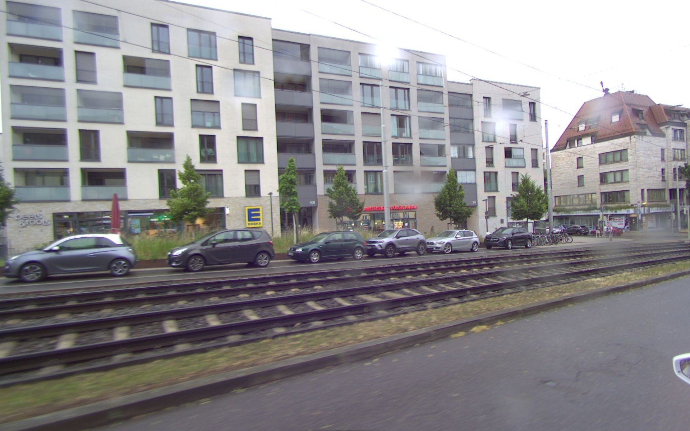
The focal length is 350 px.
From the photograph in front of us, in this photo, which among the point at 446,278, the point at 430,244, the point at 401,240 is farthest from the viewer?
the point at 430,244

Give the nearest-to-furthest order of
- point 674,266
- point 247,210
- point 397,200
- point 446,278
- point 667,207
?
point 446,278, point 674,266, point 247,210, point 397,200, point 667,207

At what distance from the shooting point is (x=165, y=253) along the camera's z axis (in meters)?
13.4

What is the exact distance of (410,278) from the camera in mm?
9122

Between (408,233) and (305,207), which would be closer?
(408,233)

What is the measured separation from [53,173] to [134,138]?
6.32 metres

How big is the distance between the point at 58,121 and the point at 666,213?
7194 centimetres

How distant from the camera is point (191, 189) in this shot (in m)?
23.7

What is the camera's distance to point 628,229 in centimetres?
5541

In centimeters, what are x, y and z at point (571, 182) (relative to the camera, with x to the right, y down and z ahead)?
(4051, -622, 6395)

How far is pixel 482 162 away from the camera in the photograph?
42034 millimetres

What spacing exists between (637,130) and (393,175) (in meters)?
45.1

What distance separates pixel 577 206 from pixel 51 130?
72979 millimetres

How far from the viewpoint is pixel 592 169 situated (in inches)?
2379

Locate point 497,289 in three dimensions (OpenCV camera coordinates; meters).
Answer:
(3.54, 1.63, 8.35)

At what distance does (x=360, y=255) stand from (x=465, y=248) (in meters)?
9.22

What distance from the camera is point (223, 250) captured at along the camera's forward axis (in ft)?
46.4

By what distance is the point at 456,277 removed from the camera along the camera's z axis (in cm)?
1010

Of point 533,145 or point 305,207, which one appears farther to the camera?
point 533,145

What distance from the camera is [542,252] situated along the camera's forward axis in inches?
734

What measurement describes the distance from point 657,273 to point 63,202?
111 feet

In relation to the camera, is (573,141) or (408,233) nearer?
(408,233)

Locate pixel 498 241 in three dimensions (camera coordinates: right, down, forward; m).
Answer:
(11.07, 1.69, 25.95)
